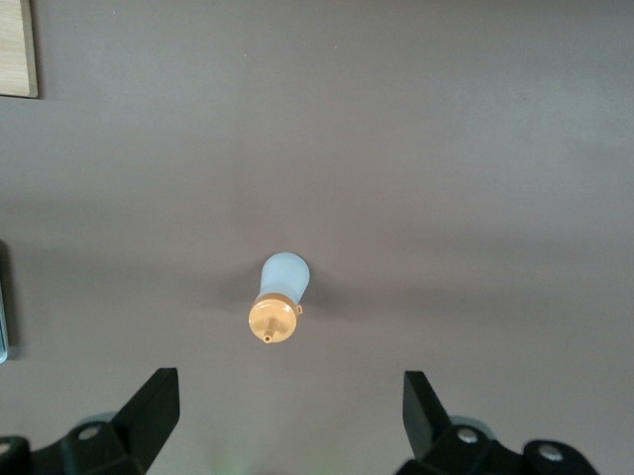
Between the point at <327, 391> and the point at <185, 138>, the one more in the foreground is the point at <185, 138>.
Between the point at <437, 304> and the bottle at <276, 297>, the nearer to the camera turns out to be the bottle at <276, 297>.
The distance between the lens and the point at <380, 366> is 61.1 centimeters.
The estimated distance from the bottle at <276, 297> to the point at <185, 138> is 26.6 centimeters.
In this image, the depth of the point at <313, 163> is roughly 53.4 centimeters.
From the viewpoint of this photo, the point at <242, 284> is 58.0 centimeters away.
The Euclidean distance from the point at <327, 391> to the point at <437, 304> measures 22.7 centimeters.
